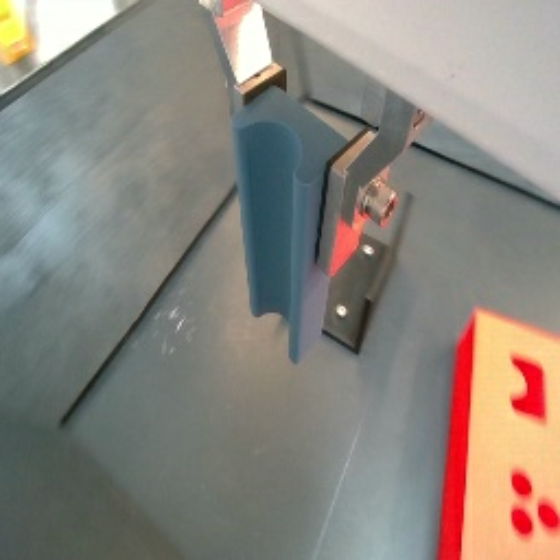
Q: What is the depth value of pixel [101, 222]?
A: 368 mm
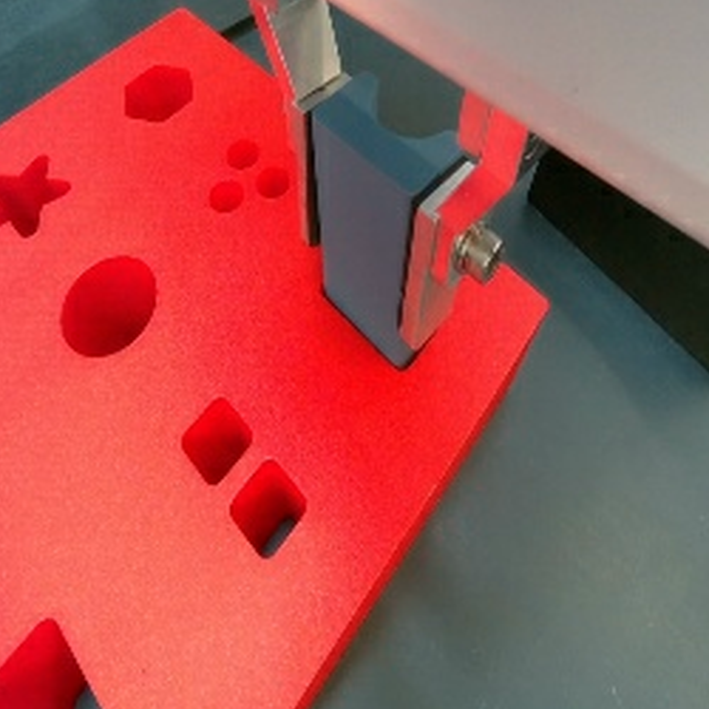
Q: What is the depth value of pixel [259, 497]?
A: 149 mm
